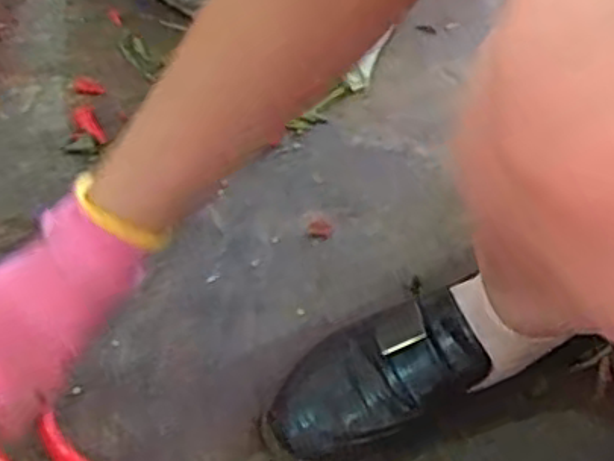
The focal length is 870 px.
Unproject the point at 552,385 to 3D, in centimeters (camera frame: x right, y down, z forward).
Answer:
(16.4, 10.3, 58.2)

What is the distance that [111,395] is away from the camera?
580 mm

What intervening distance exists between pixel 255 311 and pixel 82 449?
0.155 metres

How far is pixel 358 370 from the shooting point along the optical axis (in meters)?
0.565

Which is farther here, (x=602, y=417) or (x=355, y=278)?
(x=355, y=278)

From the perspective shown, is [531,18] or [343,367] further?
[343,367]

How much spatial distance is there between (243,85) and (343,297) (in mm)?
274

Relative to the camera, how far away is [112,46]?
79.8cm

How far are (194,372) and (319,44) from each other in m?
0.284

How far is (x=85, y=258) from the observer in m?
0.442

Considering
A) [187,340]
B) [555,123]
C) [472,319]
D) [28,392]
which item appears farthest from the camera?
[187,340]

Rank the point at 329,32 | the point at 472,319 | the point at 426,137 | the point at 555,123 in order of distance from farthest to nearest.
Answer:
the point at 426,137, the point at 472,319, the point at 329,32, the point at 555,123

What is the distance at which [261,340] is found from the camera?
61.9 centimetres

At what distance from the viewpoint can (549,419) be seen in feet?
1.866

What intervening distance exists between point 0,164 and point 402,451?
0.404 metres

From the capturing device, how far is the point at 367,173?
714 mm

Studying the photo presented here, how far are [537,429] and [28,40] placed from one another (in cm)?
57.7

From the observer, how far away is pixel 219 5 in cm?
38.8

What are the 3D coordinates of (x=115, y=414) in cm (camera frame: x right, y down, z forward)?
(-12.7, 12.2, 57.3)

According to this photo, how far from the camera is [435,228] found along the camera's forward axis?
0.675 metres

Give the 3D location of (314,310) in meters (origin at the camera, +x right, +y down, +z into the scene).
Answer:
(0.005, 0.058, 0.635)

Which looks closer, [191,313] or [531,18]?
[531,18]

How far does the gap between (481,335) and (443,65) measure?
376 millimetres
